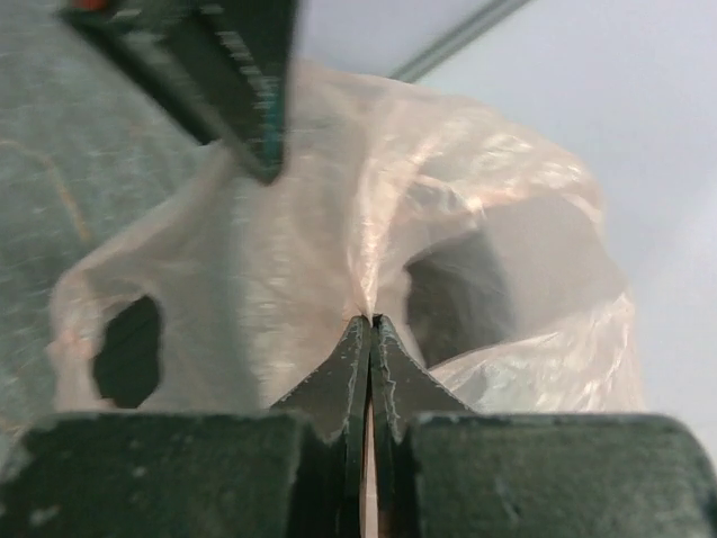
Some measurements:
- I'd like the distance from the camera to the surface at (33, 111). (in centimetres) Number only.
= 42.4
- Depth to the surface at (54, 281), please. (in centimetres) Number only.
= 39.1
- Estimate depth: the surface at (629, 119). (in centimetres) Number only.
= 65.1
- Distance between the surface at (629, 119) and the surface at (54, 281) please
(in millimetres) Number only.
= 700
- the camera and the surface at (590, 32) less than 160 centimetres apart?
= yes
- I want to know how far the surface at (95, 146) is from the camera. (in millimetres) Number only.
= 453
